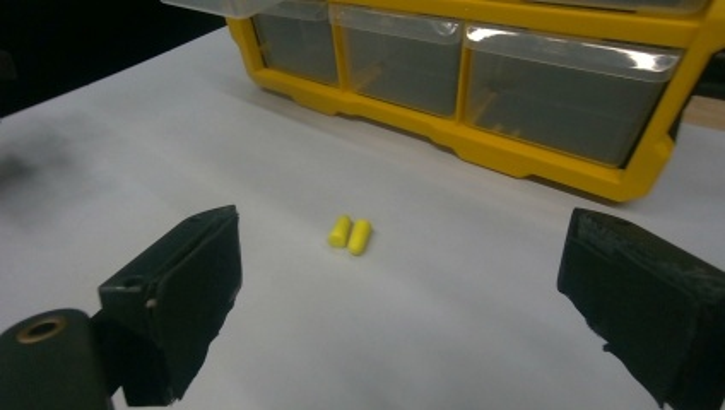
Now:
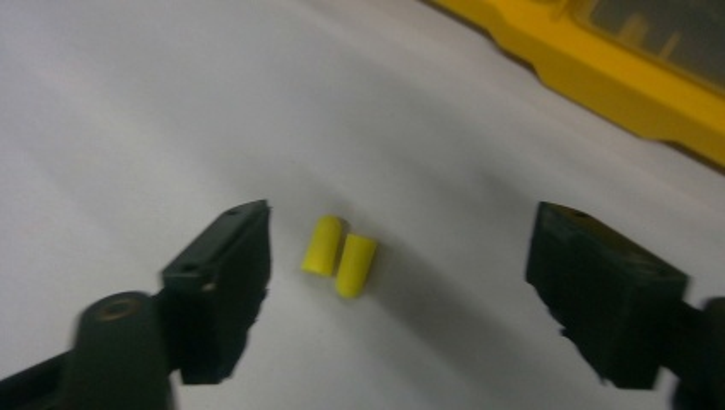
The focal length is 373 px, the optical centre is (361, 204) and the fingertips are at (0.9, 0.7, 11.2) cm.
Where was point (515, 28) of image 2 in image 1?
[439, 130]
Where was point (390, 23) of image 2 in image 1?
[374, 139]
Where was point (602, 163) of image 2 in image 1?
[498, 190]
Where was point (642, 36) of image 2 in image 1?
[502, 128]
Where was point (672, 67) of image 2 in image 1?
[521, 140]
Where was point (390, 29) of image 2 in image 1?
[375, 142]
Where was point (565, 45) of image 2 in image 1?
[465, 135]
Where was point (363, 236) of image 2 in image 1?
[363, 218]
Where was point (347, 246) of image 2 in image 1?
[355, 224]
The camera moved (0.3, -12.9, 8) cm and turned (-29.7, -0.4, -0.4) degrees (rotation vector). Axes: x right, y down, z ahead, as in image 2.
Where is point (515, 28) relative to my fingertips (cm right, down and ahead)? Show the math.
Match in image 1: (439, 130)
Lens distortion: small
Corrected for the turn = (439, 130) rotated by (29.7, 0.4, 0.4) degrees = (467, -119)
Shift in y = -119 - 28 = -147 px
Pixels from centre = -119 - 204 = -323 px
Depth = (focal length * move down - pixels from centre * move ahead) / shift = (373 * (-12.9) - (-323) * 8) / (-147) = (-4811.7 - (-2584)) / (-147) = -2227.7 / (-147) = 15.2 cm
Right of the camera = (x - centre x) * depth / focal length = (515 - 361) * 15.2 / 373 = 6.3 cm
Down from the camera = (y - centre y) * depth / focal length = (28 - 204) * 15.2 / 373 = -7.2 cm
From the fingertips = (right, down, depth) - fingertips = (6.3, -7.2, 15.2) - (0.9, 0.7, 11.2) = (5.4, -7.9, 4.0) cm
Between the fingers? no
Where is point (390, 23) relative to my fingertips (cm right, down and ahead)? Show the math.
Match in image 1: (374, 139)
Lens distortion: small
Corrected for the turn = (374, 139) rotated by (29.7, 0.4, 0.4) degrees = (382, -104)
Shift in y = -104 - 23 = -127 px
Pixels from centre = -104 - 204 = -308 px
Depth = (focal length * move down - pixels from centre * move ahead) / shift = (373 * (-12.9) - (-308) * 8) / (-127) = (-4811.7 - (-2464)) / (-127) = -2347.7 / (-127) = 18.5 cm
Right of the camera = (x - centre x) * depth / focal length = (390 - 361) * 18.5 / 373 = 1.4 cm
Down from the camera = (y - centre y) * depth / focal length = (23 - 204) * 18.5 / 373 = -9.0 cm
From the fingertips = (right, down, depth) - fingertips = (1.4, -9.0, 18.5) - (0.9, 0.7, 11.2) = (0.5, -9.7, 7.3) cm
Between the fingers? no
